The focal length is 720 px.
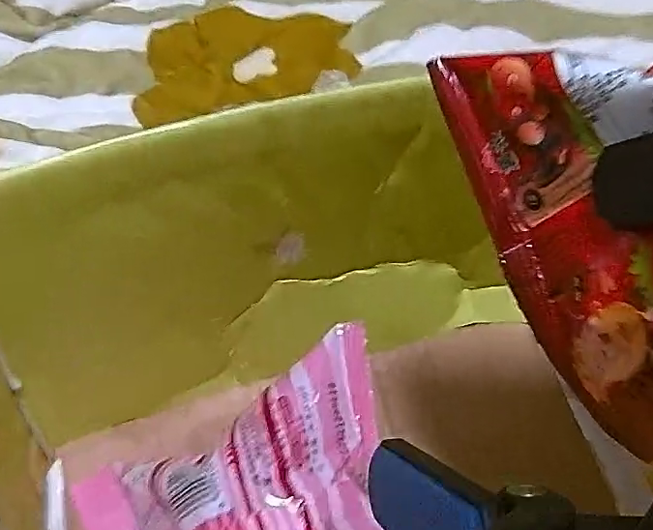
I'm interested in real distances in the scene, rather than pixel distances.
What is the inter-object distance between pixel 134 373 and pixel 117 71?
53.6cm

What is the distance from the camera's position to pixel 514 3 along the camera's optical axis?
827 mm

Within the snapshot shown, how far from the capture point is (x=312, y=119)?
0.769 ft

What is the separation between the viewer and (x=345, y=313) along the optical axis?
0.292 metres

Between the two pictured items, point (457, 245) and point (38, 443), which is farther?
point (457, 245)

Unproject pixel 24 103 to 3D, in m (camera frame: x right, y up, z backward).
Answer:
(-0.303, 0.170, -0.680)

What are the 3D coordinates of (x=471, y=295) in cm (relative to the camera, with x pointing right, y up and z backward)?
(6.3, -1.3, -30.9)

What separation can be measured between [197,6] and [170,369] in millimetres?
629

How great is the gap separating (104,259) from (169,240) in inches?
0.91

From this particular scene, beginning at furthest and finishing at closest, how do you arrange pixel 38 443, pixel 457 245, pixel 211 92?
1. pixel 211 92
2. pixel 457 245
3. pixel 38 443

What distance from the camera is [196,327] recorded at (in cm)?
27.0

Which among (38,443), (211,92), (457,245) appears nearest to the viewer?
(38,443)

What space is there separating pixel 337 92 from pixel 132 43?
588 mm

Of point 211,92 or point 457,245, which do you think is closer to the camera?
point 457,245

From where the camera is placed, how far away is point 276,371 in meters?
0.295

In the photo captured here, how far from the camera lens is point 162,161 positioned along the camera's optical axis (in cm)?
22.4

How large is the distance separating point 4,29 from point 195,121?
0.653 m

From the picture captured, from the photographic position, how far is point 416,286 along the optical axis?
296 millimetres

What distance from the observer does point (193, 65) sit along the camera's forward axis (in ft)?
2.412

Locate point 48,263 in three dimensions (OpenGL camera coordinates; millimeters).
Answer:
(-92, 1, -227)

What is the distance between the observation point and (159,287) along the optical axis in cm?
25.1

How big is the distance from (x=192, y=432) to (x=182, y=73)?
0.528 m
